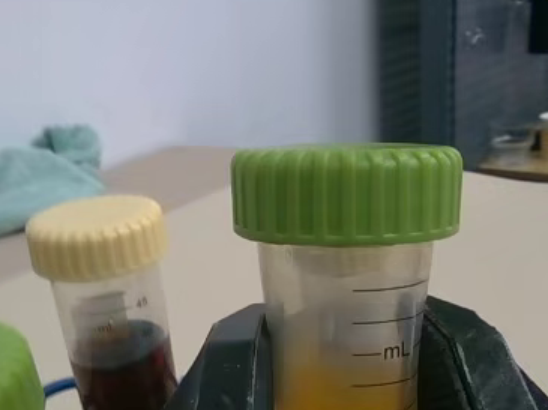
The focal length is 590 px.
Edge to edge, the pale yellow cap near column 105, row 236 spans 3 cm.
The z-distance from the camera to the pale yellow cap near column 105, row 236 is 14 cm.
